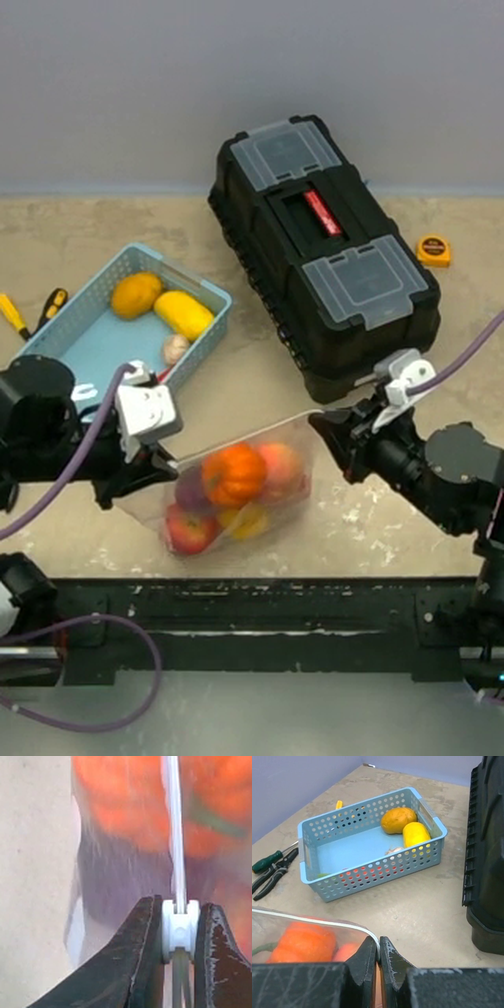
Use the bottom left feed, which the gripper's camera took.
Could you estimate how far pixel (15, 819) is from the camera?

40.5 cm

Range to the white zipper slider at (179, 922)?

12.5 cm

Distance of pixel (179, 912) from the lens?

13.1 cm

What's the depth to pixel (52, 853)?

40.1 cm

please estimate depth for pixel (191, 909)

13.2 cm

